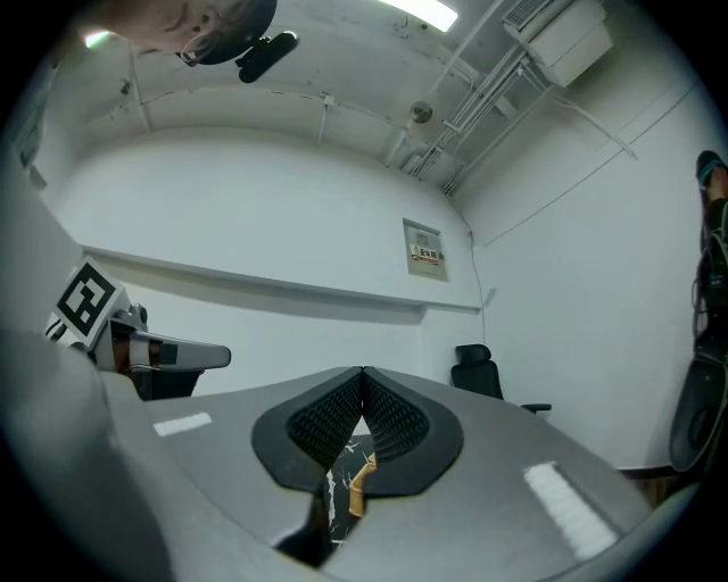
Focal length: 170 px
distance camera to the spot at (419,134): 1.3m
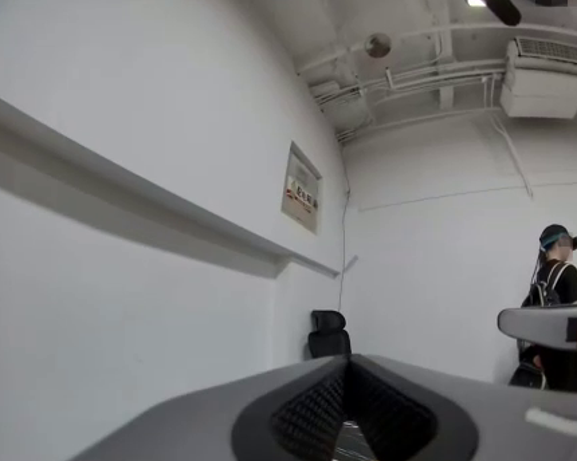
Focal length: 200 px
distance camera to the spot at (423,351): 1.1m
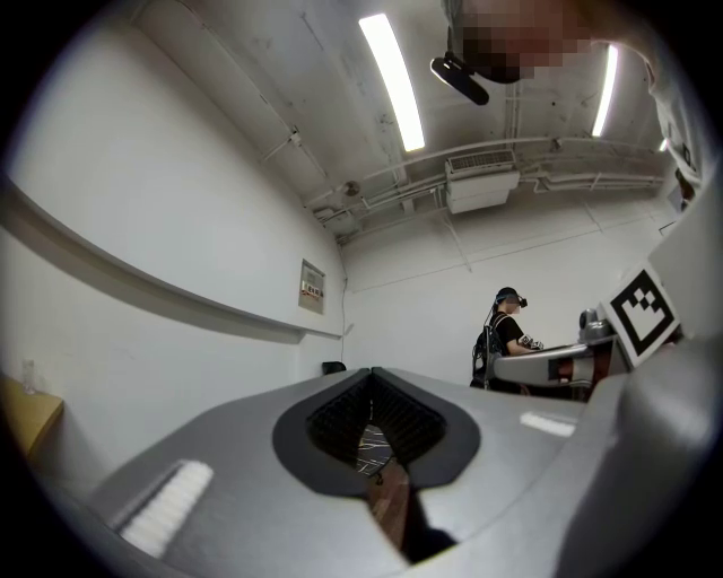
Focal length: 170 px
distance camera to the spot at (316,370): 1.6m
